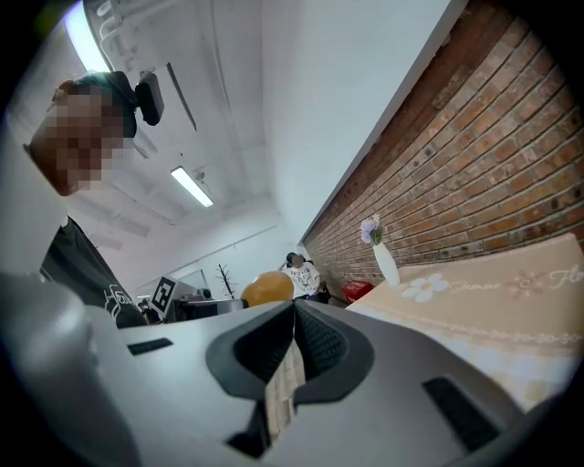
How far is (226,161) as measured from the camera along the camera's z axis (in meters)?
2.32

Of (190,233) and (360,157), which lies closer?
(360,157)

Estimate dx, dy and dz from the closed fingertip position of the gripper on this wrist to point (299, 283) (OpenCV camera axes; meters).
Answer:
(0.101, 0.699, 1.889)

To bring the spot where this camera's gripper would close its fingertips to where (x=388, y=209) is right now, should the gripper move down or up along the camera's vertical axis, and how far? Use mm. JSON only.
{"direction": "up", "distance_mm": 207}

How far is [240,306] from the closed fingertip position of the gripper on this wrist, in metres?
0.09

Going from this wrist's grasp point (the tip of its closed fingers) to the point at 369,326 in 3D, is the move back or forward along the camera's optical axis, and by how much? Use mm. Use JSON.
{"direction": "back", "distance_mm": 46}

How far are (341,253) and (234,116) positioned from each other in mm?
2402

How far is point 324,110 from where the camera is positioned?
2.312 feet

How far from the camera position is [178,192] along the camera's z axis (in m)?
2.53

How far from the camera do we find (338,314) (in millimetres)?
79

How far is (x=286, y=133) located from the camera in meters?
1.32

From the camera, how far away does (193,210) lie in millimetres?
3351

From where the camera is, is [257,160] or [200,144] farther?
[257,160]

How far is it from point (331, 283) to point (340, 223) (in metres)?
1.50

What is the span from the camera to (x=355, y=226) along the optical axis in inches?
46.85

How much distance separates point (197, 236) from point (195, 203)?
0.88 metres

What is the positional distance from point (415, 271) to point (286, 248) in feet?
9.96

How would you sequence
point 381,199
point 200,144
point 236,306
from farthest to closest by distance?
point 200,144 → point 381,199 → point 236,306

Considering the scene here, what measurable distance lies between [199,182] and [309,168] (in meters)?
2.22

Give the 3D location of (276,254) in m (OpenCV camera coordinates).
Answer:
(-0.411, 0.544, 3.381)

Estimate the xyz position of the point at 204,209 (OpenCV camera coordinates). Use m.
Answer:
(-2.532, -0.681, 3.520)

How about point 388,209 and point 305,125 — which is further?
point 305,125

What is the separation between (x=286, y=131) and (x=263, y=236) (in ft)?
8.44

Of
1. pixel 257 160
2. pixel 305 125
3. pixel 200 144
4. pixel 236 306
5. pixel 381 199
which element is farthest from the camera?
pixel 257 160

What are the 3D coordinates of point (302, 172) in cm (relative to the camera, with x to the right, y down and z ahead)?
(9.7, -65.1, 141.3)

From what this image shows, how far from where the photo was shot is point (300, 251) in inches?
135.30

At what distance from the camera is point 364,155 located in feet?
2.34
